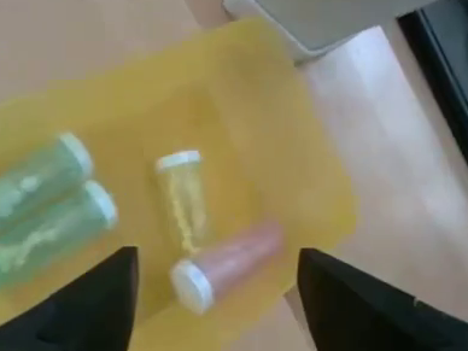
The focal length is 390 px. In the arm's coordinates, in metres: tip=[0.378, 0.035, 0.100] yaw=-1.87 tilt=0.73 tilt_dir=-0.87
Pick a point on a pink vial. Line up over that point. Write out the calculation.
Pink vial: at (227, 263)
Where the gripper would land: (104, 279)
Error right in the image ≈ 0.067 m
Error up in the image ≈ 0.010 m
Image right, in the arm's axes = (cos(yaw), sin(yaw)) = (cos(-1.87), sin(-1.87)) = (-0.295, -0.956)
Image up, in the arm's axes = (-sin(yaw), cos(yaw)) = (0.956, -0.295)
Move = error right × image right + error up × image up = 0.067 × (-0.295, -0.956) + 0.010 × (0.956, -0.295) = (-0.010, -0.067) m
Target = tip + move = (0.378, 0.035) + (-0.010, -0.067) = (0.368, -0.032) m
Distance to move = √((-0.010)² + (-0.067)²) = 0.068 m
Lined up already (within 0.02 m)? 0.068 ≥ 0.02, so no
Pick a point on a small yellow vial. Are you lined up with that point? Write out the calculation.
Small yellow vial: at (185, 199)
Where the gripper would land: (104, 279)
Error right in the image ≈ 0.049 m
Error up in the image ≈ 0.051 m
Image right, in the arm's axes = (cos(yaw), sin(yaw)) = (cos(-1.87), sin(-1.87)) = (-0.295, -0.956)
Image up, in the arm's axes = (-sin(yaw), cos(yaw)) = (0.956, -0.295)
Move = error right × image right + error up × image up = 0.049 × (-0.295, -0.956) + 0.051 × (0.956, -0.295) = (0.034, -0.062) m
Target = tip + move = (0.378, 0.035) + (0.034, -0.062) = (0.412, -0.027) m
Distance to move = √(0.034² + (-0.062)²) = 0.071 m
Lined up (within 0.02 m)? 0.071 ≥ 0.02, so no
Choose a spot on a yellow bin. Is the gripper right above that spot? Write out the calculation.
Yellow bin: at (303, 152)
Where the gripper would land: (104, 279)
Error right in the image ≈ 0.108 m
Error up in the image ≈ 0.077 m
Image right, in the arm's axes = (cos(yaw), sin(yaw)) = (cos(-1.87), sin(-1.87)) = (-0.295, -0.956)
Image up, in the arm's axes = (-sin(yaw), cos(yaw)) = (0.956, -0.295)
Move = error right × image right + error up × image up = 0.108 × (-0.295, -0.956) + 0.077 × (0.956, -0.295) = (0.042, -0.126) m
Target = tip + move = (0.378, 0.035) + (0.042, -0.126) = (0.420, -0.091) m
Distance to move = √(0.042² + (-0.126)²) = 0.133 m
Lined up (within 0.02 m)? 0.133 ≥ 0.02, so no
